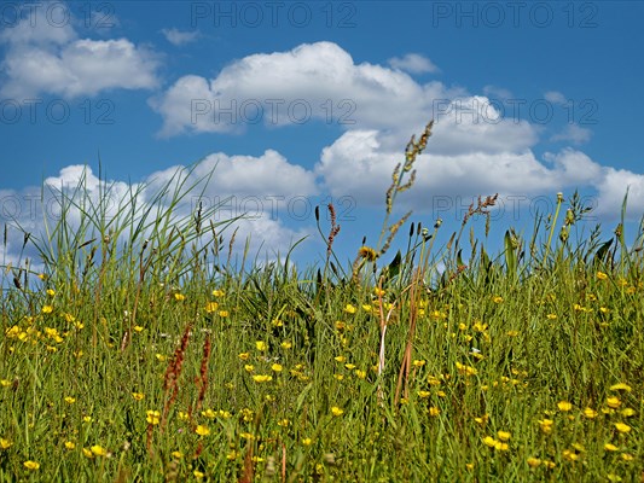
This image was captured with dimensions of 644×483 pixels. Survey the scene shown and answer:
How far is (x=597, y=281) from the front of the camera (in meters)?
4.61

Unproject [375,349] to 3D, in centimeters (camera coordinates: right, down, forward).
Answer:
(25, 51, 357)

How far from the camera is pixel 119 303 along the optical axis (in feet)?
15.9

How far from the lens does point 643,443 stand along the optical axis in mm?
2506

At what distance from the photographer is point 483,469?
231 centimetres

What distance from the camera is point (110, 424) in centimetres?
280

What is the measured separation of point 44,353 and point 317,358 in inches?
62.3

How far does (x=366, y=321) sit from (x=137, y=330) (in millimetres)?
1293

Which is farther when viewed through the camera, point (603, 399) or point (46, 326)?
point (46, 326)

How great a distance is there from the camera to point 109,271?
16.7 ft

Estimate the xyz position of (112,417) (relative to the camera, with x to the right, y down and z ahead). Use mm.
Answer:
(-808, 680, 2918)

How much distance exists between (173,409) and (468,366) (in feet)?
4.16

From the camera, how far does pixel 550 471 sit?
88.2 inches

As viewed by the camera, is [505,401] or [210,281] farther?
[210,281]

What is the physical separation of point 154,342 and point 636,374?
6.98 feet

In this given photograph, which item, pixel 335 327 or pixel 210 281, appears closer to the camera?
pixel 335 327

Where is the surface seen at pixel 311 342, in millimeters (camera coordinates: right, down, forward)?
(-59, 541, 4066)

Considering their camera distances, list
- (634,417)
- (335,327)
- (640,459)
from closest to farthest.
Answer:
1. (640,459)
2. (634,417)
3. (335,327)

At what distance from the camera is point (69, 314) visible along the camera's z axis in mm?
4316

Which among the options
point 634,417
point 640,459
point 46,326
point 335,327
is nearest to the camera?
point 640,459

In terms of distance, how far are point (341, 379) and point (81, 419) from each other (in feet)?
3.37

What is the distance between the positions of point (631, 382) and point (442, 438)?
93cm

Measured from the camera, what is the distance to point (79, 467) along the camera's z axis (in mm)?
2498
